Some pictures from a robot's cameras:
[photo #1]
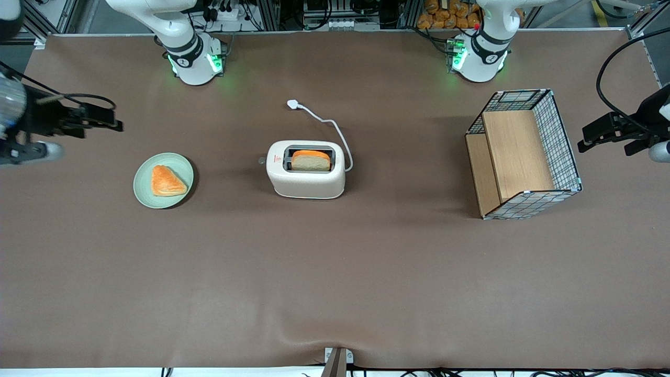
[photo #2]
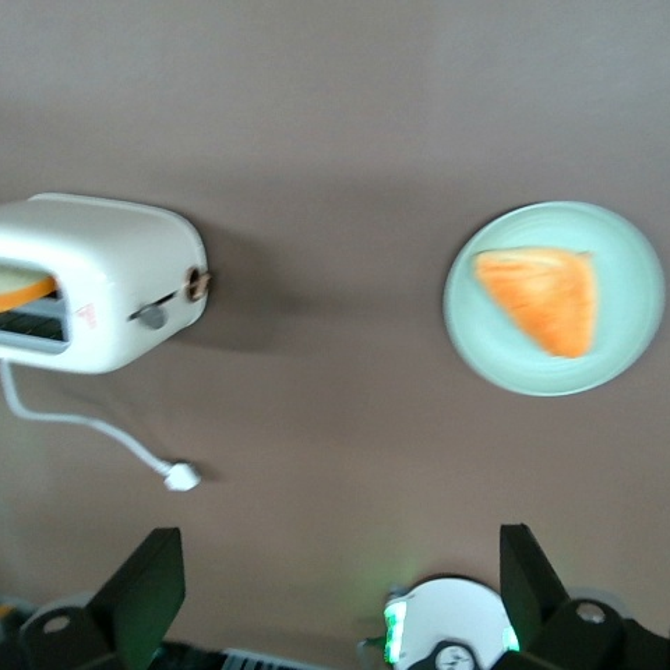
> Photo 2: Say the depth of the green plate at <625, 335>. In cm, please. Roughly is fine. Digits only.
53
